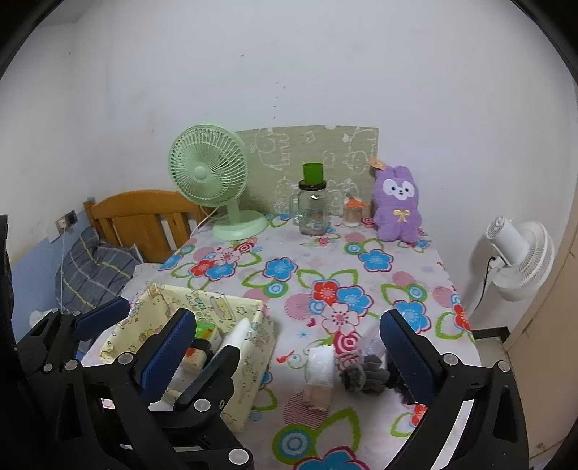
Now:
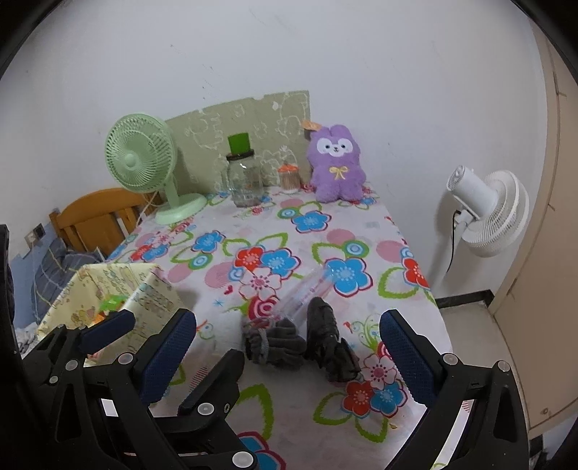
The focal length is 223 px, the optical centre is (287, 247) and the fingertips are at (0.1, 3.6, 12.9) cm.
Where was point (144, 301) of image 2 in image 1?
[256, 339]
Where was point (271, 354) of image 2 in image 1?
[366, 384]
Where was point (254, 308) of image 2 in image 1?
[338, 342]
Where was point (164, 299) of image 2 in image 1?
[265, 334]
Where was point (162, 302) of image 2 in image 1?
[264, 337]
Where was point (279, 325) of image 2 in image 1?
[370, 360]
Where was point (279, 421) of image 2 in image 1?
[365, 436]
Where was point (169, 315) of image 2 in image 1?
[267, 348]
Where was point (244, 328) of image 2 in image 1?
[335, 361]
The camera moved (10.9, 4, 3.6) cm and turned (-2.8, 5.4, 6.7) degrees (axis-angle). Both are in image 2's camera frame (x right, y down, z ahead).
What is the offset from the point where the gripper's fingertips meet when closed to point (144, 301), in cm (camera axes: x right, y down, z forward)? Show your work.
In image 1: (256, 339)
Lens distortion: too large to triangulate
Estimated depth ≈ 20.3 cm
Right of the camera ≈ -15.6 cm
Down from the camera ≈ 5.8 cm
From the fingertips = (right, down, depth) − fingertips = (-15.6, 5.8, 20.3) − (0.1, 3.6, 12.9) = (-15.7, 2.2, 7.4) cm
Would closing now pinch that exact spot? no
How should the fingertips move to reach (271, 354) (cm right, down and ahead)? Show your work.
In image 1: (366, 384)
Lens distortion: too large to triangulate
Estimated depth ≈ 20.6 cm
Right of the camera ≈ -1.5 cm
Down from the camera ≈ 10.7 cm
From the fingertips = (right, down, depth) − fingertips = (-1.5, 10.7, 20.6) − (0.1, 3.6, 12.9) = (-1.6, 7.1, 7.7) cm
Would closing now pinch that exact spot? no
